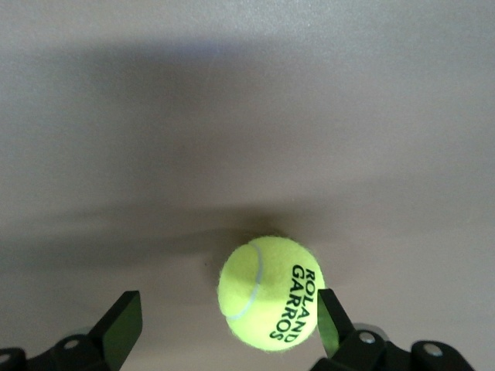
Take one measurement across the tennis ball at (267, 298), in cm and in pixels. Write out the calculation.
Real span ≈ 6.6 cm
Edge pixels: (257, 348), (281, 238)
Apparent span = √((281 - 257)² + (348 - 238)²) = 113 px
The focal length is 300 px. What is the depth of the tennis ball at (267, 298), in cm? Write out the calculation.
Depth = focal length · real span / apparent span = 300 · 6.6 / 113 = 17.5 cm
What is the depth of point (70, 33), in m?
0.153
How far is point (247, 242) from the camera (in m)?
0.215
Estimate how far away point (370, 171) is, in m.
0.194
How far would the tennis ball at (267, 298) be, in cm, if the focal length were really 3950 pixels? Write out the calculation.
Depth = focal length · real span / apparent span = 3950 · 6.6 / 113 = 230.7 cm
